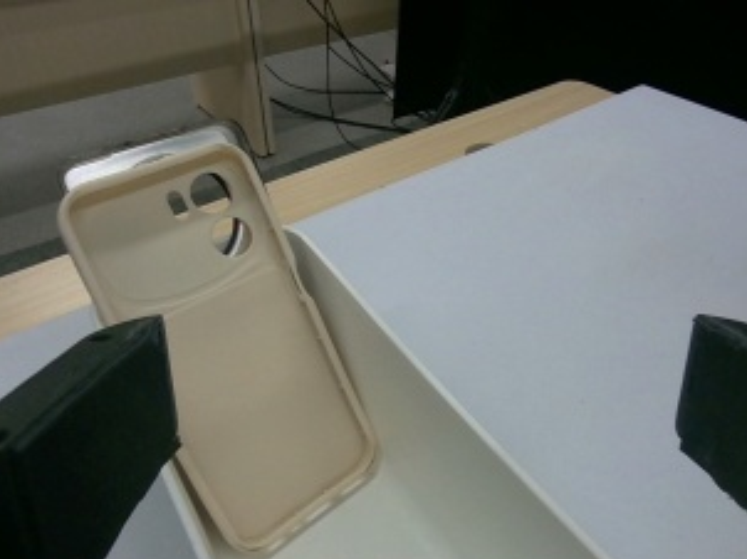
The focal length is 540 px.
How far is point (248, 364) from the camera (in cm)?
24.1
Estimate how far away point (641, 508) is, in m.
0.260
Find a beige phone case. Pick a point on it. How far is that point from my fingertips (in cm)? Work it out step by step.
Where the fingertips would meet: at (428, 332), depth ≈ 11.4 cm
Beige phone case: at (181, 253), depth ≈ 22.9 cm
Ahead = object depth − fingertip depth = 22.9 − 11.4 = 11.5 cm
Right of the fingertips ≈ -9.5 cm
Down from the fingertips ≈ -2.6 cm
Straight-line distance = √(ahead² + right² + down²) = √(11.5² + (-9.5)² + (-2.6)²) = 15.1 cm
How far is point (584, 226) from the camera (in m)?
0.432
